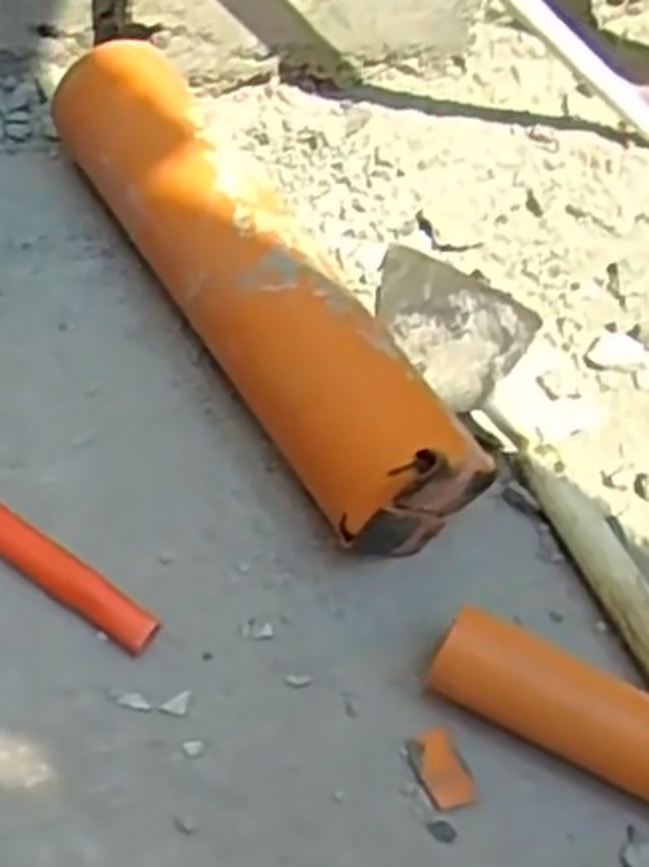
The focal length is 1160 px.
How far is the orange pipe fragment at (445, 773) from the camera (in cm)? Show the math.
Edges: (421, 733), (461, 807)
Real span ~ 5.0 cm
Apparent span = sqrt((461 - 421)**2 + (807 - 733)**2) = 84 px
Distance from the camera = focal length * real span / apparent span = 1160 * 5.0 / 84 = 69.0 cm
